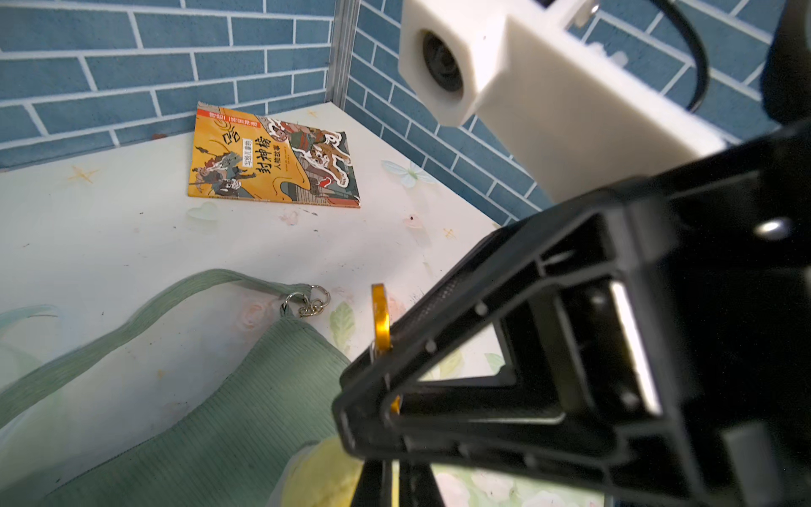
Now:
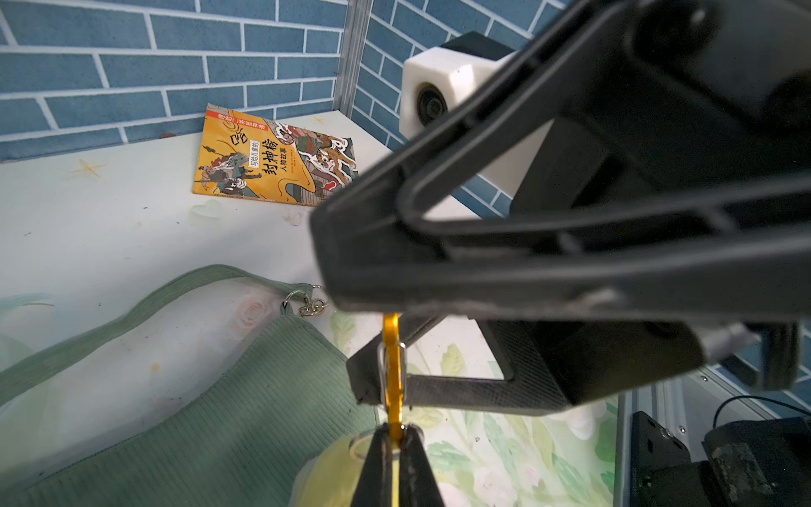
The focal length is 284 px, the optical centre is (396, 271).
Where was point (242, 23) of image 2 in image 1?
[229, 16]
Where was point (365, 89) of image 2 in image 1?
[357, 79]
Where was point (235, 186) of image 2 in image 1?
[229, 187]
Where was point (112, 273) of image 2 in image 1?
[113, 281]
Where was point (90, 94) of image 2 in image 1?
[78, 97]
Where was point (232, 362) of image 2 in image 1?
[235, 365]
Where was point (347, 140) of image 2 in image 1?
[341, 133]
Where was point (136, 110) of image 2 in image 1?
[125, 111]
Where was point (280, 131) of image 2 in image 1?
[273, 127]
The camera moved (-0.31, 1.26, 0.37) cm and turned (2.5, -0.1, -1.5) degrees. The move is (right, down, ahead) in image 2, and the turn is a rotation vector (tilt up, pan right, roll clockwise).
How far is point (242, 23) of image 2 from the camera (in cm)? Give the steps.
Match in image 1: (229, 16)
Lens distortion: small, but non-square pixels can throw off triangulation
Estimated depth: about 42.1 cm
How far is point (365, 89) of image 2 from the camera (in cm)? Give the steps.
Match in image 1: (357, 79)
Lens distortion: small, but non-square pixels can throw off triangulation
Estimated depth: about 63.3 cm
